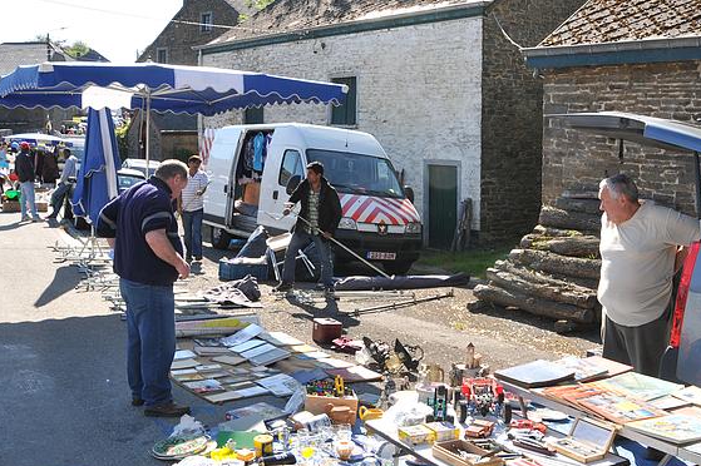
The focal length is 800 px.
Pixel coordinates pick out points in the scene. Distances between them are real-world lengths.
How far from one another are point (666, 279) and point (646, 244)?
331mm

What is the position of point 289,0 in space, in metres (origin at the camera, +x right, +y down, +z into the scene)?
(-1.94, -7.36, 25.09)

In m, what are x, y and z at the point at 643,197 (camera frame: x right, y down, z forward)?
(4.48, -0.54, 11.94)

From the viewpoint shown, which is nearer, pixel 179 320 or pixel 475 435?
pixel 475 435

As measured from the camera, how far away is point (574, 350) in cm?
874

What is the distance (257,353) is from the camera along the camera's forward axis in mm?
8004

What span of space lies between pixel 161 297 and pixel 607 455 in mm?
3691

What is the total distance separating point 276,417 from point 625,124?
3.35 metres

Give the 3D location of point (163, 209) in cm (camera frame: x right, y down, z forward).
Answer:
(-139, -18, 606)

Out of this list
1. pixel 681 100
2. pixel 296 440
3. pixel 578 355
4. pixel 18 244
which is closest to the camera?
pixel 296 440

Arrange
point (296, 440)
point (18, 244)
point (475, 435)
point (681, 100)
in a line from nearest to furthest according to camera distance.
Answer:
point (475, 435), point (296, 440), point (681, 100), point (18, 244)

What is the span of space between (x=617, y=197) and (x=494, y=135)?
11.4 meters

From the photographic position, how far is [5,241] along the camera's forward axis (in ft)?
53.0

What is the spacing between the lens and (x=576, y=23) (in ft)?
44.0

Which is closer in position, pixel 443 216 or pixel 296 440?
pixel 296 440

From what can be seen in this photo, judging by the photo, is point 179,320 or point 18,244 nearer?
point 179,320

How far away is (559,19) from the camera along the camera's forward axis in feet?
59.1

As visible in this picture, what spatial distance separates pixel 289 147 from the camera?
13819 mm

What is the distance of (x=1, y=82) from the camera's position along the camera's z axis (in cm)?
1160

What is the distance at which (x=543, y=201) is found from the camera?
14.0 m

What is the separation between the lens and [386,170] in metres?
14.0

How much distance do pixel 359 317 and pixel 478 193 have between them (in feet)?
23.5

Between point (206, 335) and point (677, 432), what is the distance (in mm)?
6031
